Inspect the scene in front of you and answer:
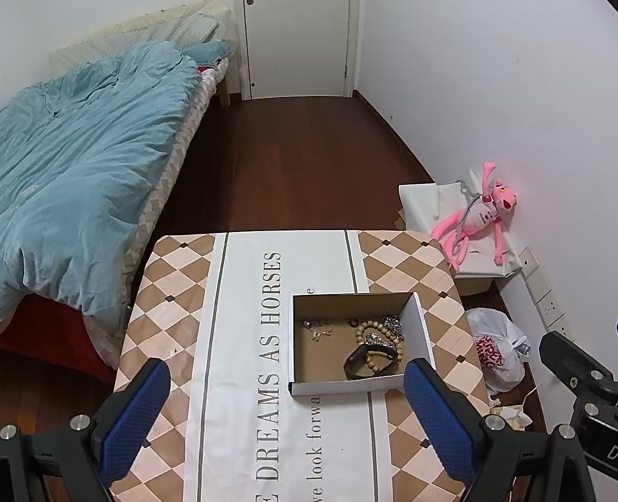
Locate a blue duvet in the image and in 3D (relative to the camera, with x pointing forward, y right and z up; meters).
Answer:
(43, 199), at (0.365, -0.476, 0.108)

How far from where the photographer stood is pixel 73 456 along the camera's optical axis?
0.04 meters

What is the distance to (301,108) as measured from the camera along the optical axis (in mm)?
2070

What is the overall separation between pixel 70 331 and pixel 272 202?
100.3cm

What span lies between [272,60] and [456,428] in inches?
97.46

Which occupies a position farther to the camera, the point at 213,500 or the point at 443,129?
the point at 443,129

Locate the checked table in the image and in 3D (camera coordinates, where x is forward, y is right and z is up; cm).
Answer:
[235,454], at (29.6, -8.9, -25.3)

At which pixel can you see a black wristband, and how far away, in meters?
[372, 361], 0.387 meters

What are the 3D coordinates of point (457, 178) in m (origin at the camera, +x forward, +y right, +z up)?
(1.145, 0.650, 0.322)

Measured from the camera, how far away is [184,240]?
0.53 metres

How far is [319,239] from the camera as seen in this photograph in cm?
54.7

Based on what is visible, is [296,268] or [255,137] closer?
[296,268]

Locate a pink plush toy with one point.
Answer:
[480, 218]

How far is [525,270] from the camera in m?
0.78

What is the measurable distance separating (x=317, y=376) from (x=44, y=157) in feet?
3.36

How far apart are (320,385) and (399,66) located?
175.5 cm

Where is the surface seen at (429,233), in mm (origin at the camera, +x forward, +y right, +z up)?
(922, 402, 62)

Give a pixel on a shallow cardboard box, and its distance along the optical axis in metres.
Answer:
[422, 334], 0.355 metres

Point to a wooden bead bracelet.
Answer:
(372,324)

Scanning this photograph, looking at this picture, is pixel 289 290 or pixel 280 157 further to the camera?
pixel 280 157

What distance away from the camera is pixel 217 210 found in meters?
1.26

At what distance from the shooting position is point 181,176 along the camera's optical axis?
1.43 metres

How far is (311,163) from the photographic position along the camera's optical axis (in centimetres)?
154.0
